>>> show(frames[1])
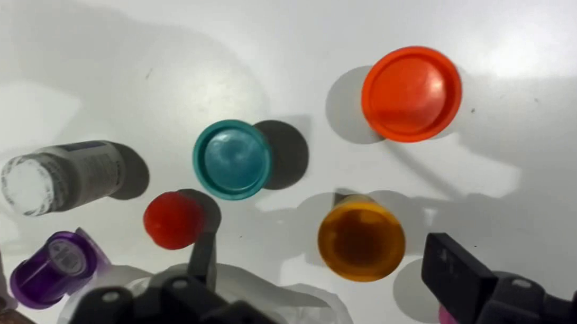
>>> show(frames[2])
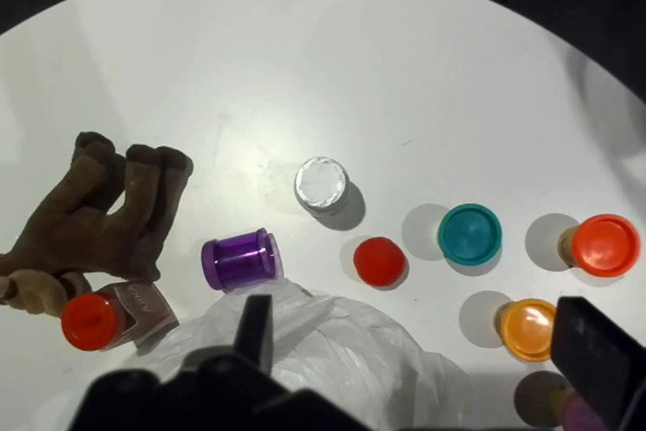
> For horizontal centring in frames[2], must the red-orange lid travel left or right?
left
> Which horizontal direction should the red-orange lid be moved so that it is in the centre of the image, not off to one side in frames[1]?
left
